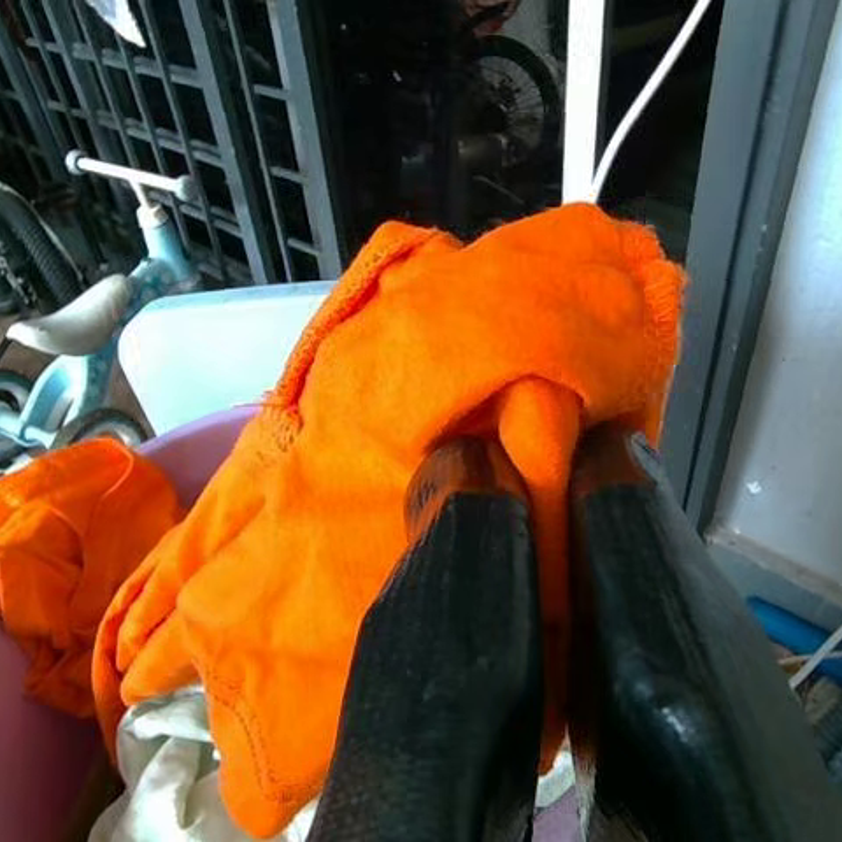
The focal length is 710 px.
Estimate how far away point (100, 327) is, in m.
1.222
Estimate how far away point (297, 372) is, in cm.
13.3
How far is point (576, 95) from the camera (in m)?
0.921
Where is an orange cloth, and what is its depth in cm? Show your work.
Location: (46, 542)
Edges: (15, 638), (102, 440)
Apparent size = √((102 − 15)² + (638 − 440)²) = 216 px
True size ≈ 11.0 cm
Distance from the camera = focal length × true size / apparent size = 710 × 11.0 / 216 = 36.2 cm
